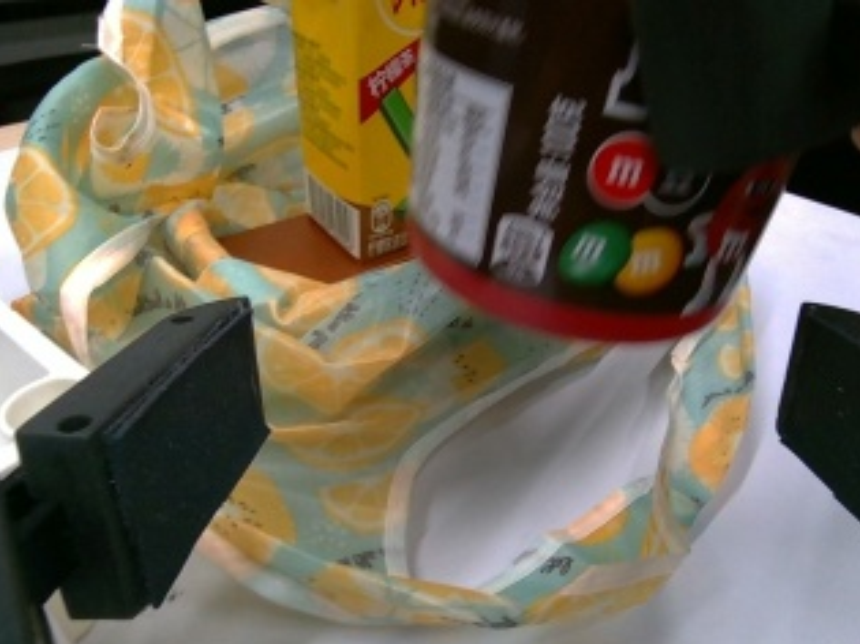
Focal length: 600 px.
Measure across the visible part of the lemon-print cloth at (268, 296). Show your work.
True size ≈ 22.1 cm
Opposite edges: (22, 143), (682, 555)
Apparent size = sqrt((682 - 22)^2 + (555 - 143)^2) = 778 px
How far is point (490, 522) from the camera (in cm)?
20.2
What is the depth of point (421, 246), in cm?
9.9
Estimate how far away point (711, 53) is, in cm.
6.1
